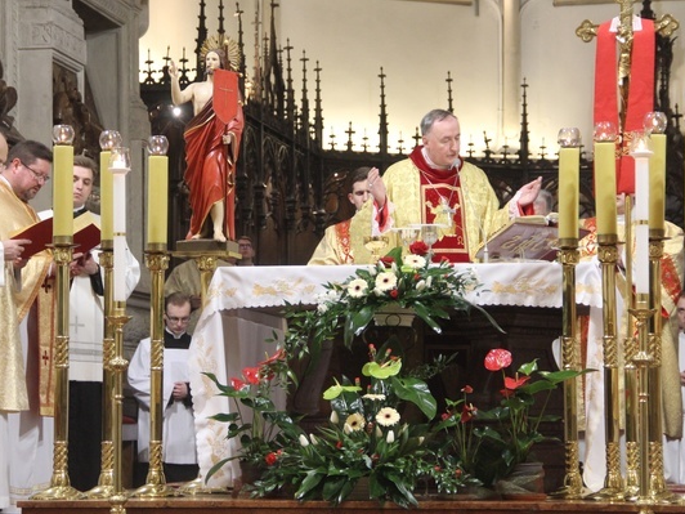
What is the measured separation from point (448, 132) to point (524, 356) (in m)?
1.30

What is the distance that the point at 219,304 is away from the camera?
5687mm

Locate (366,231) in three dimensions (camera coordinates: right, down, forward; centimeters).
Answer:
(12, -13, 710)

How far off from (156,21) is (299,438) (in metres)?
8.72

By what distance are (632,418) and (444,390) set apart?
107 cm

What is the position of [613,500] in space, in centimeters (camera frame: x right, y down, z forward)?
(92, 82, 488)

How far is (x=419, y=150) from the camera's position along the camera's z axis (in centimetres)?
711

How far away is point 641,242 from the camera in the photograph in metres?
4.52

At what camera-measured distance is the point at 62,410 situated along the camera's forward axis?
4.95 m

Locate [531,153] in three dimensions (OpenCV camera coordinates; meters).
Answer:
(2.10, -1.15, 16.00)

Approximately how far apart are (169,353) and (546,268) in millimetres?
3865

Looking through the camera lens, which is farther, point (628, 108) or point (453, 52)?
point (453, 52)

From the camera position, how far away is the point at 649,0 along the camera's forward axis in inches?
590

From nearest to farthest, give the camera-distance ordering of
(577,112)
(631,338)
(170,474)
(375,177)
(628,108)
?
(631,338) < (375,177) < (628,108) < (170,474) < (577,112)

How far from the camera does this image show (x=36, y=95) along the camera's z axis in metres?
9.50

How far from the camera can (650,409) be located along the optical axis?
15.9 ft

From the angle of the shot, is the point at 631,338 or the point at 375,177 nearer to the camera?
the point at 631,338

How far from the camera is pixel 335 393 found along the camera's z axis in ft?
16.5

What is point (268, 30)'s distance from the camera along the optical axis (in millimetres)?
15743

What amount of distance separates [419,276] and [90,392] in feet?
9.93

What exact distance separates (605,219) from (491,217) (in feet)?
7.06

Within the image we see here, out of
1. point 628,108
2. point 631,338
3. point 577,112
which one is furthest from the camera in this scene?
point 577,112

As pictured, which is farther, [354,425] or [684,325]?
[684,325]
